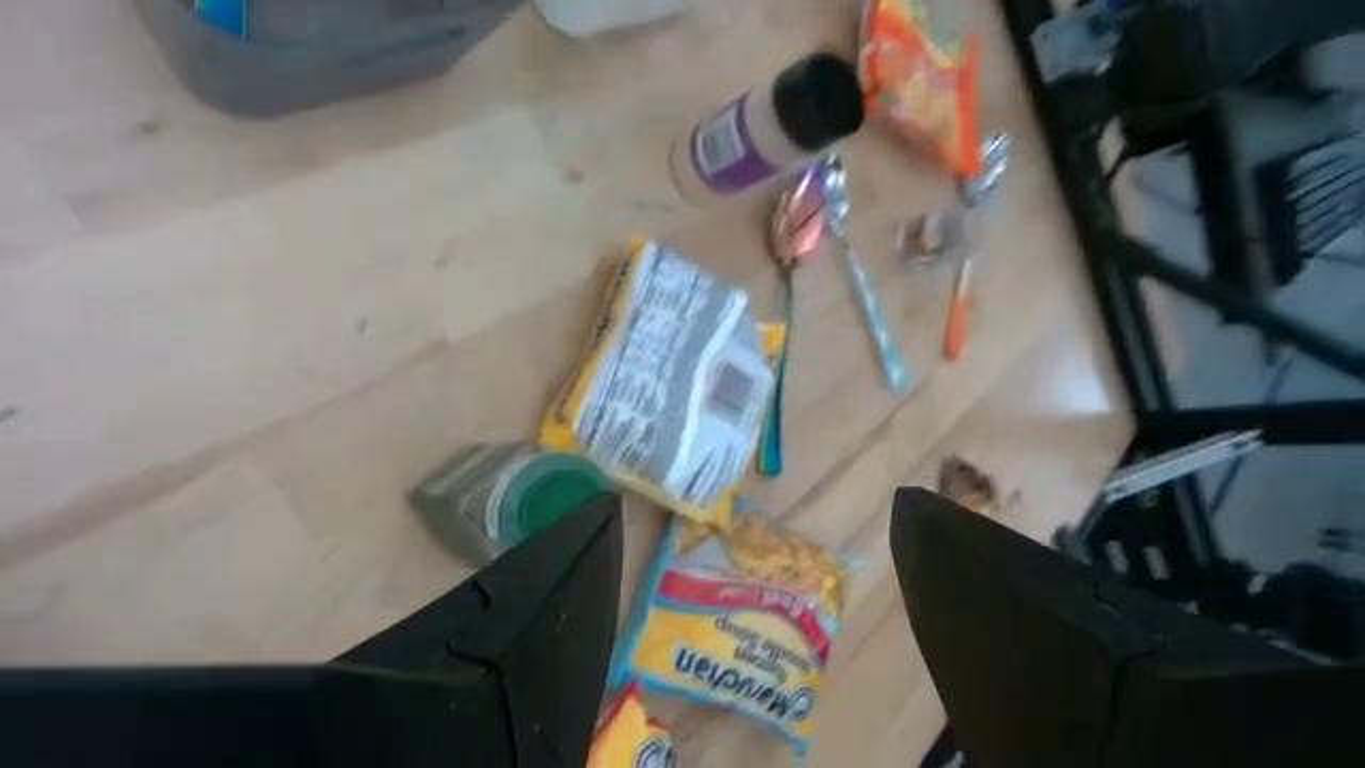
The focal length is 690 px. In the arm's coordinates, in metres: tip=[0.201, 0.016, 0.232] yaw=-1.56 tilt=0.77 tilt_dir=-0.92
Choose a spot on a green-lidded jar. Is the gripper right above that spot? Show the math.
Green-lidded jar: at (512, 496)
Where the gripper would land: (372, 473)
Offset right in the picture ≈ 0.020 m
Offset up in the picture ≈ -0.005 m
Picture right, in the arm's axes = (cos(yaw), sin(yaw)) = (cos(-1.56), sin(-1.56)) = (0.011, -1.000)
Picture up, in the arm's axes = (-sin(yaw), cos(yaw)) = (1.000, 0.011)
Move = offset right · picture right + offset up · picture up = 0.020 · (0.011, -1.000) + (-0.005) · (1.000, 0.011) = (-0.005, -0.020) m
Target = tip + move = (0.201, 0.016) + (-0.005, -0.020) = (0.196, -0.004) m
Distance to move = √((-0.005)² + (-0.020)²) = 0.021 m
Lined up (within 0.02 m)? 0.021 ≥ 0.02, so no
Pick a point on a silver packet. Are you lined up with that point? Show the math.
Silver packet: at (664, 385)
Where the gripper would land: (372, 473)
Offset right in the picture ≈ 0.125 m
Offset up in the picture ≈ 0.042 m
Picture right, in the arm's axes = (cos(yaw), sin(yaw)) = (cos(-1.56), sin(-1.56)) = (0.011, -1.000)
Picture up, in the arm's axes = (-sin(yaw), cos(yaw)) = (1.000, 0.011)
Move = offset right · picture right + offset up · picture up = 0.125 · (0.011, -1.000) + 0.042 · (1.000, 0.011) = (0.043, -0.125) m
Target = tip + move = (0.201, 0.016) + (0.043, -0.125) = (0.244, -0.109) m
Distance to move = √(0.043² + (-0.125)²) = 0.132 m
Lined up (within 0.02 m)? 0.132 ≥ 0.02, so no
